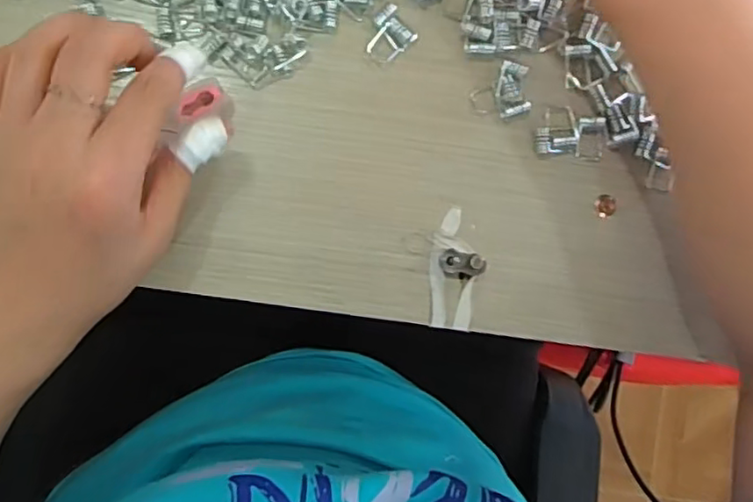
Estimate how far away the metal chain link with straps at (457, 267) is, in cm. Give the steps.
Endpoints: (457, 206), (445, 327)
Actual span: about 6.2 cm
Span in pixels = sqrt((457 - 445)^2 + (327 - 206)^2) = 122 px
Focal length: about 600 px
Depth = focal length * actual span / span in pixels = 600 * 6.2 / 122 = 30.5 cm
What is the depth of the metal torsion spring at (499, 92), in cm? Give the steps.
Endpoints: (470, 101), (530, 101)
Actual span: about 3.1 cm
Span in pixels = 530 - 470 = 60 px
Depth = focal length * actual span / span in pixels = 600 * 3.1 / 60 = 31.0 cm
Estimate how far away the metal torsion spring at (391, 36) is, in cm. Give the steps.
Endpoints: (366, 54), (405, 24)
Actual span: about 2.5 cm
Span in pixels = sqrt((405 - 366)^2 + (54 - 24)^2) = 49 px
Depth = focal length * actual span / span in pixels = 600 * 2.5 / 49 = 30.6 cm
